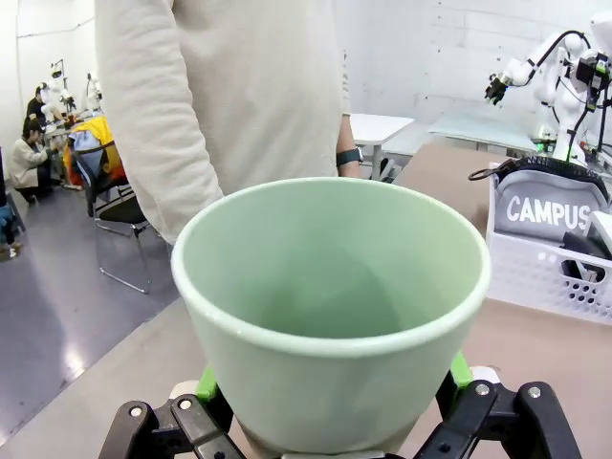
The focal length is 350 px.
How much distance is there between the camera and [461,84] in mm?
2859

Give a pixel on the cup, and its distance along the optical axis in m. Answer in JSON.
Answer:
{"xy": [330, 306], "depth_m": 0.137}

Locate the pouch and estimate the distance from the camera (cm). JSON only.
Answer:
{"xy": [554, 205], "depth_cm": 42.1}

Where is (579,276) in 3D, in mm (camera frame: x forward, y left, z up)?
(262, -265, -41)

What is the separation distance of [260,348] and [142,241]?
8.200 feet

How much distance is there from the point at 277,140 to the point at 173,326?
1.380 m

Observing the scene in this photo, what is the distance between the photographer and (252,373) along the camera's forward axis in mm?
68

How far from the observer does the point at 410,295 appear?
119mm

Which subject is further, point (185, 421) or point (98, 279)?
point (98, 279)

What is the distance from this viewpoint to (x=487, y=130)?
180.0 centimetres

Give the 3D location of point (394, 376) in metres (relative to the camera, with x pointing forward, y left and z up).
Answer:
(0.065, -0.018, -0.029)

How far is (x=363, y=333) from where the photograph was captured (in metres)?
0.137

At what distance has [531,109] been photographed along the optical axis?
8.567 ft

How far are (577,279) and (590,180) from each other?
23.2 cm

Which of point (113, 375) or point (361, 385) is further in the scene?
point (113, 375)

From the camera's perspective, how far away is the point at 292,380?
0.065 meters

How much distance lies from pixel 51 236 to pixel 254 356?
3.164 meters

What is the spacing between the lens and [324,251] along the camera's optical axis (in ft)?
0.422

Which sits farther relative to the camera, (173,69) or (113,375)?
(113,375)
